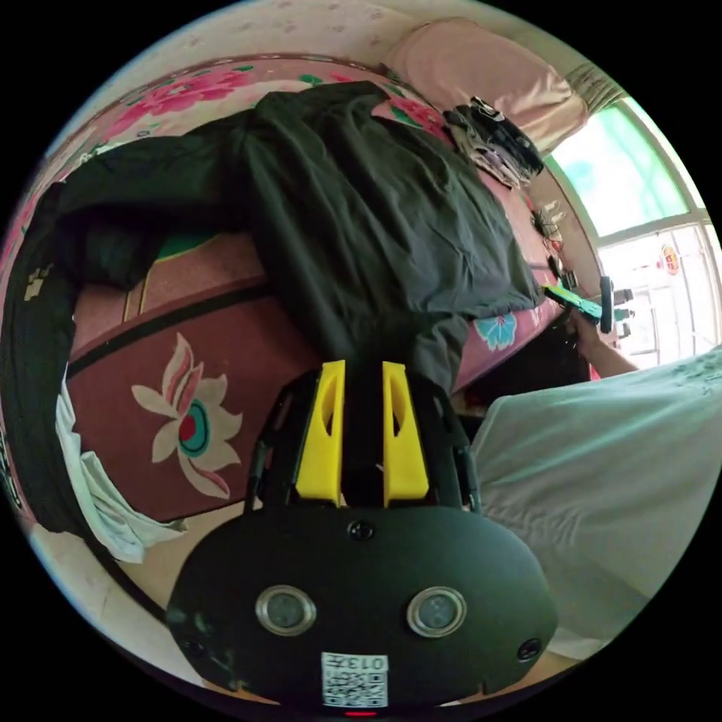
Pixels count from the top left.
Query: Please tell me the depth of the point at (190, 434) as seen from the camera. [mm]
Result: approx. 185 millimetres
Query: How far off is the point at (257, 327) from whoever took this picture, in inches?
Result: approx. 8.9 inches
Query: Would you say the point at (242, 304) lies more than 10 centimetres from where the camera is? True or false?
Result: true
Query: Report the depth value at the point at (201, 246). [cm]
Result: approx. 19.2 centimetres
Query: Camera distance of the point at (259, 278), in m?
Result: approx. 0.227 metres
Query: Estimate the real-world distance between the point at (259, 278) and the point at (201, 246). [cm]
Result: approx. 9.7 centimetres
